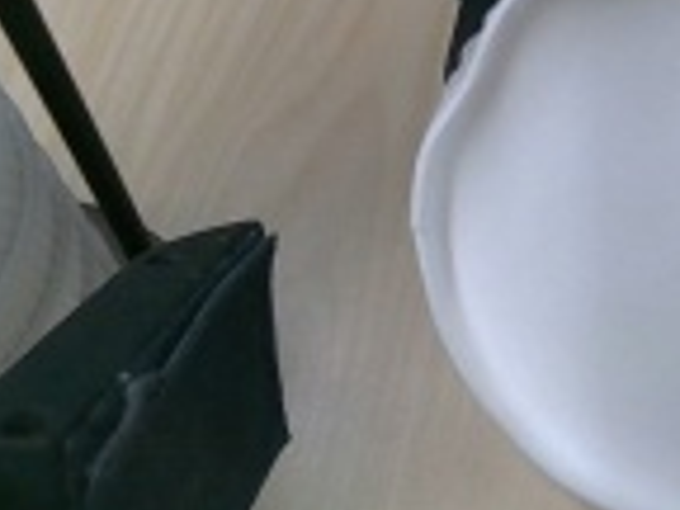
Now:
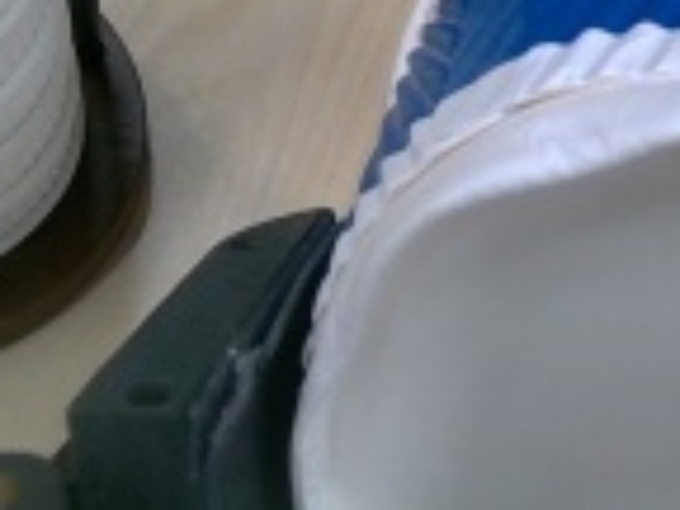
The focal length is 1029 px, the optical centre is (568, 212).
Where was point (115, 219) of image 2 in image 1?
hidden
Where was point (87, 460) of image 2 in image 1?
on the gripper
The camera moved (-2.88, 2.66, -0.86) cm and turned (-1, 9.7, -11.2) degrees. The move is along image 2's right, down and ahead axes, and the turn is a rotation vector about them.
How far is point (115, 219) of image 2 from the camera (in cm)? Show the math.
In image 1: hidden, so can't triangulate
Depth by eye ≈ 22.0 cm
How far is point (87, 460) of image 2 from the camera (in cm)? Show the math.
In image 1: it moves with the camera, so can't triangulate
Depth by eye ≈ 6.9 cm
